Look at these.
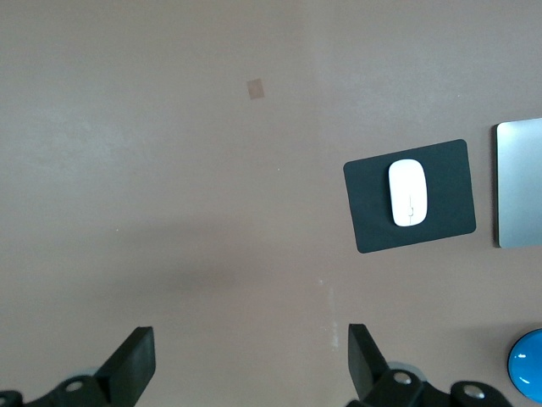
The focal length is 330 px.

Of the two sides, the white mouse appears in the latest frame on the right.
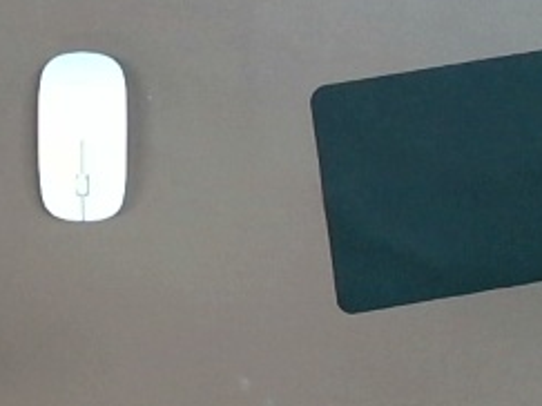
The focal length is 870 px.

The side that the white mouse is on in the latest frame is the left.
